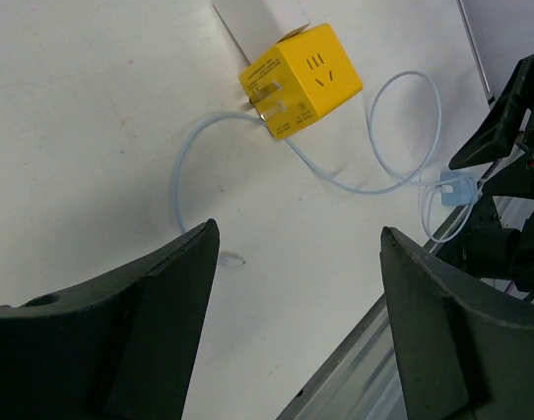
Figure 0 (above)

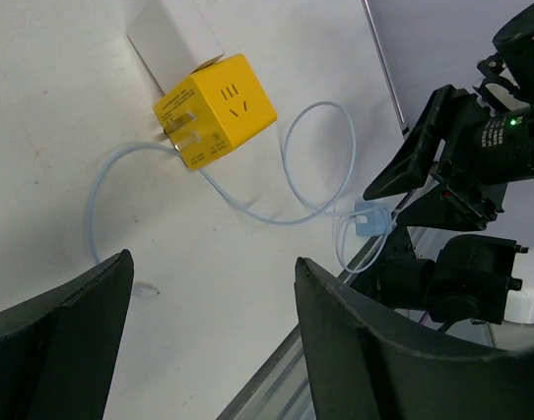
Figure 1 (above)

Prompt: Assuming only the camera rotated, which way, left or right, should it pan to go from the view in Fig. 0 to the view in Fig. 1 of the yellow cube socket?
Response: right

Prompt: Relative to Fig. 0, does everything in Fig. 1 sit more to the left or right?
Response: left

